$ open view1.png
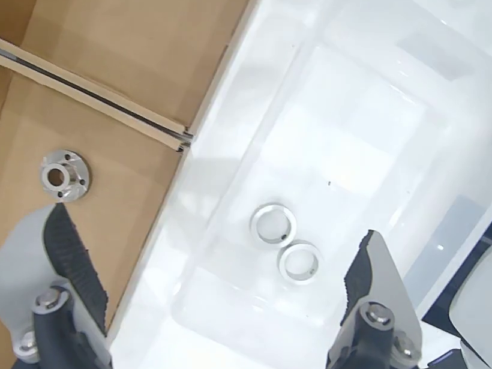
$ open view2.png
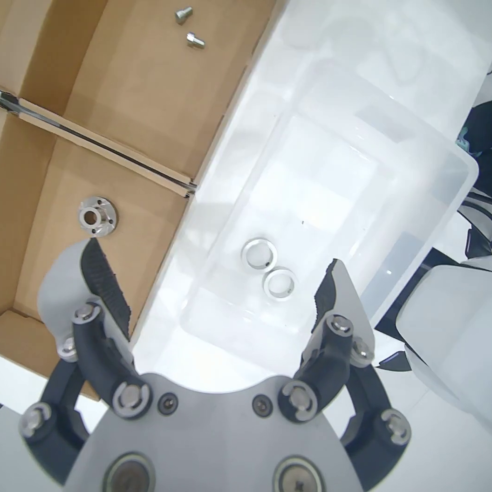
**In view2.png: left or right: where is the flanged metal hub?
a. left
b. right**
a.

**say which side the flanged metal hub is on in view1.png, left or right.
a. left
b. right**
a.

